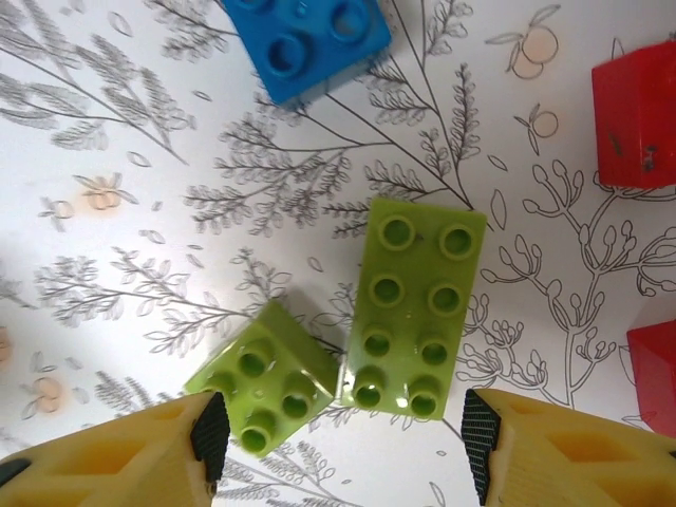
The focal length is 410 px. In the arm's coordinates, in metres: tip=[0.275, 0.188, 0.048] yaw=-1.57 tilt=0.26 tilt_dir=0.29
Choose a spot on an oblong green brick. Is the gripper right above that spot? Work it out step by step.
Oblong green brick: pixel (417, 306)
Spot straight below the gripper: (352, 357)
Offset right in the image ≈ 0.018 m
Offset up in the image ≈ 0.016 m
Image right, in the arm's axes = (cos(yaw), sin(yaw)) = (cos(-1.57), sin(-1.57)) = (0.001, -1.000)
Image up, in the arm's axes = (-sin(yaw), cos(yaw)) = (1.000, 0.001)
Move = offset right × image right + offset up × image up = 0.018 × (0.001, -1.000) + 0.016 × (1.000, 0.001) = (0.016, -0.018) m
Goal = tip + move = (0.275, 0.188) + (0.016, -0.018) = (0.291, 0.170) m
Distance to move = √(0.016² + (-0.018)²) = 0.024 m
Lined up (within 0.02 m)? 0.024 ≥ 0.02, so no
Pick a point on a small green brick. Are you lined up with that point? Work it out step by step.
Small green brick: pixel (259, 386)
Spot straight below the gripper: (352, 357)
Offset right in the image ≈ -0.025 m
Offset up in the image ≈ -0.004 m
Image right, in the arm's axes = (cos(yaw), sin(yaw)) = (cos(-1.57), sin(-1.57)) = (0.001, -1.000)
Image up, in the arm's axes = (-sin(yaw), cos(yaw)) = (1.000, 0.001)
Move = offset right × image right + offset up × image up = -0.025 × (0.001, -1.000) + (-0.004) × (1.000, 0.001) = (-0.004, 0.025) m
Goal = tip + move = (0.275, 0.188) + (-0.004, 0.025) = (0.271, 0.213) m
Distance to move = √((-0.004)² + 0.025²) = 0.025 m
Lined up (within 0.02 m)? 0.025 ≥ 0.02, so no
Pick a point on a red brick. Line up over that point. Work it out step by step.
Red brick: pixel (639, 111)
Spot straight below the gripper: (352, 357)
Offset right in the image ≈ 0.067 m
Offset up in the image ≈ 0.066 m
Image right, in the arm's axes = (cos(yaw), sin(yaw)) = (cos(-1.57), sin(-1.57)) = (0.001, -1.000)
Image up, in the arm's axes = (-sin(yaw), cos(yaw)) = (1.000, 0.001)
Move = offset right × image right + offset up × image up = 0.067 × (0.001, -1.000) + 0.066 × (1.000, 0.001) = (0.066, -0.067) m
Goal = tip + move = (0.275, 0.188) + (0.066, -0.067) = (0.341, 0.121) m
Distance to move = √(0.066² + (-0.067)²) = 0.094 m
Lined up already (within 0.02 m)? 0.094 ≥ 0.02, so no
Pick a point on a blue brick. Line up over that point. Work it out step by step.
Blue brick: pixel (307, 36)
Spot straight below the gripper: (352, 357)
Offset right in the image ≈ -0.009 m
Offset up in the image ≈ 0.084 m
Image right, in the arm's axes = (cos(yaw), sin(yaw)) = (cos(-1.57), sin(-1.57)) = (0.001, -1.000)
Image up, in the arm's axes = (-sin(yaw), cos(yaw)) = (1.000, 0.001)
Move = offset right × image right + offset up × image up = -0.009 × (0.001, -1.000) + 0.084 × (1.000, 0.001) = (0.084, 0.009) m
Goal = tip + move = (0.275, 0.188) + (0.084, 0.009) = (0.359, 0.197) m
Distance to move = √(0.084² + 0.009²) = 0.084 m
Lined up already (within 0.02 m)? 0.084 ≥ 0.02, so no
